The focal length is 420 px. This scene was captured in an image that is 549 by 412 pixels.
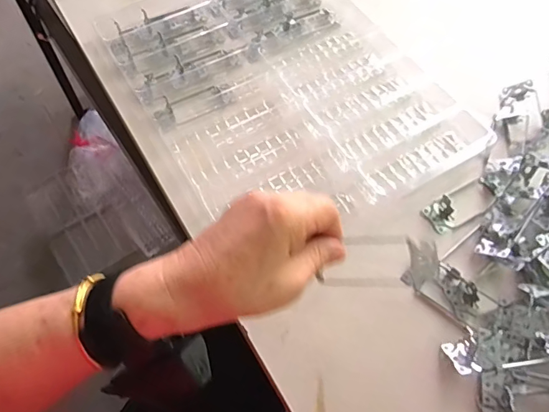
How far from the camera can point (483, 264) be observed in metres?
0.459

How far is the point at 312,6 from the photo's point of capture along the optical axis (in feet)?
2.044

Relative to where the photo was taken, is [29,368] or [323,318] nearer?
[29,368]

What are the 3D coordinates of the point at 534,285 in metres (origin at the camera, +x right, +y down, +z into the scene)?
(0.251, 0.077, 0.436)

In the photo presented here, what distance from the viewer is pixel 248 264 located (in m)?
0.256

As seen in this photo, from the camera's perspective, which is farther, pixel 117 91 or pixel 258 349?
pixel 117 91

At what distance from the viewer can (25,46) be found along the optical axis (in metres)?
1.432

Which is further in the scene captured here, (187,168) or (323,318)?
(187,168)

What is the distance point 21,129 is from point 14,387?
4.410 feet

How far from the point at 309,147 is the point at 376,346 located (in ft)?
0.768

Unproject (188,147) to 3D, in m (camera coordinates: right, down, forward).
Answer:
(-0.105, -0.070, 0.495)

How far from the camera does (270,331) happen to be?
41.0 cm

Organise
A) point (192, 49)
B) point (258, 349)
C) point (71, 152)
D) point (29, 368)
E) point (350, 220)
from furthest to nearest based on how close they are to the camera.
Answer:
1. point (71, 152)
2. point (192, 49)
3. point (350, 220)
4. point (258, 349)
5. point (29, 368)

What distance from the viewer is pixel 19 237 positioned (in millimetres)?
1269

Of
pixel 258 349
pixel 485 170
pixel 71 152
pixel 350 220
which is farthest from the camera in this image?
pixel 71 152

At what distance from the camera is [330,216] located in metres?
0.296

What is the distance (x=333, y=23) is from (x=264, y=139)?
0.223 m

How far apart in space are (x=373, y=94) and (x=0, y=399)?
1.660 ft

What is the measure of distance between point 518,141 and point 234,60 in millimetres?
365

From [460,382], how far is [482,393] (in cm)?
1.9

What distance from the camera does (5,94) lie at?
1400 millimetres

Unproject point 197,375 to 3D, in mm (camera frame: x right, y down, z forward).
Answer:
(-54, 117, 284)

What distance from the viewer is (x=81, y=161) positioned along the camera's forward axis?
1.239 metres
